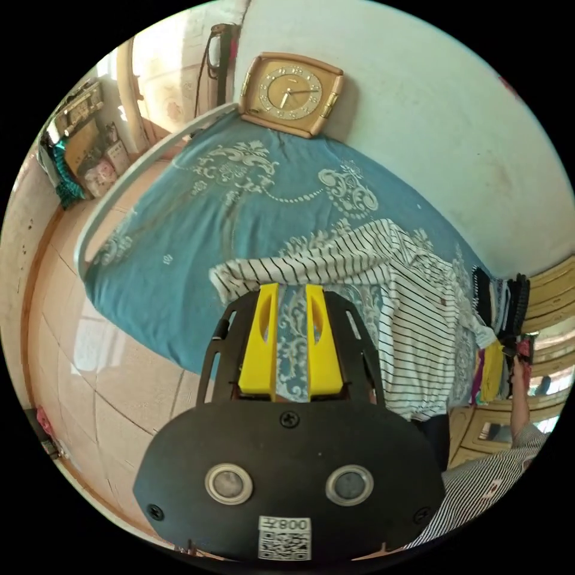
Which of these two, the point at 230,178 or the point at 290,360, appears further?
the point at 230,178

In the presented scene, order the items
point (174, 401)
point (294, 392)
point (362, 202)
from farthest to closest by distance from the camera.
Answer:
point (174, 401)
point (362, 202)
point (294, 392)

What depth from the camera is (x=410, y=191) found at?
2.005 feet

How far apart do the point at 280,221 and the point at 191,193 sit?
269 mm

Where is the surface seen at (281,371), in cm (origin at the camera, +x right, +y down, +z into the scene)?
(-1.9, 16.2, 32.6)

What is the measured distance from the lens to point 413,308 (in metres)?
0.444

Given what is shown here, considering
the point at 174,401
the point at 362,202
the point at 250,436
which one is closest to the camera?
the point at 250,436

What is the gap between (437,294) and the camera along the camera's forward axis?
489 millimetres

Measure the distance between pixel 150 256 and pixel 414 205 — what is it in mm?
997

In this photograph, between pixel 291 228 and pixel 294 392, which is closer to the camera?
pixel 294 392

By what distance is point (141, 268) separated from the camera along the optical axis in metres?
0.302

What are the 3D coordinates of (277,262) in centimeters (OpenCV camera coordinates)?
(-2.9, -7.0, 37.4)

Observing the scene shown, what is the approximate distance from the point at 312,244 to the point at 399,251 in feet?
1.016

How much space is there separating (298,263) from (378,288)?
0.783 ft

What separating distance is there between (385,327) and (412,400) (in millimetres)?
259

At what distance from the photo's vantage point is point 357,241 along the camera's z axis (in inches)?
17.80

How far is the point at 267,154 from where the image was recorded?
18.43 inches

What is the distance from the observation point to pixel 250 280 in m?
0.348

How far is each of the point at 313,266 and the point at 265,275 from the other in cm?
11.4

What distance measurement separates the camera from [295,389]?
323 millimetres

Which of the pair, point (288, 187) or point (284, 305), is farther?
point (288, 187)

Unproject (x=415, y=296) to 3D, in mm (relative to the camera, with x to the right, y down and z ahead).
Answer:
(407, 10, 455)

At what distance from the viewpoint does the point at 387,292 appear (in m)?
0.425
